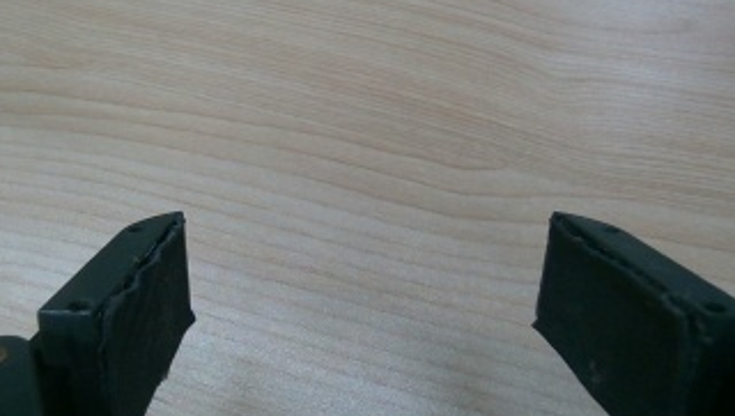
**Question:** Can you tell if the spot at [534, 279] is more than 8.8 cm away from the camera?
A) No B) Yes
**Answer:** B

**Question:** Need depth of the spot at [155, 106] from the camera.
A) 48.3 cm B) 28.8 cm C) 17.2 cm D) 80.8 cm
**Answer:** C

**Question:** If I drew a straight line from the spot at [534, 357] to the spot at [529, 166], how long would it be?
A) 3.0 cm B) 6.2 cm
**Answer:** B

